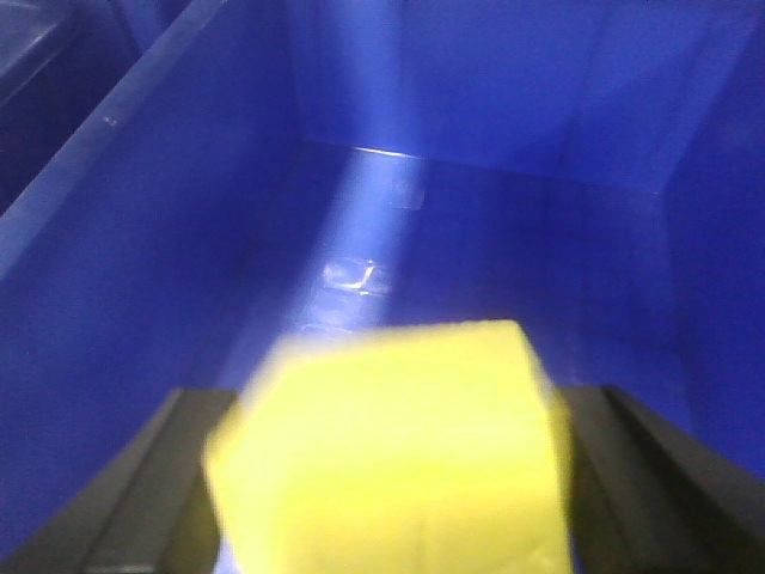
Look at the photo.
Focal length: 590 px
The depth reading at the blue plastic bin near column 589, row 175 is fifty centimetres.
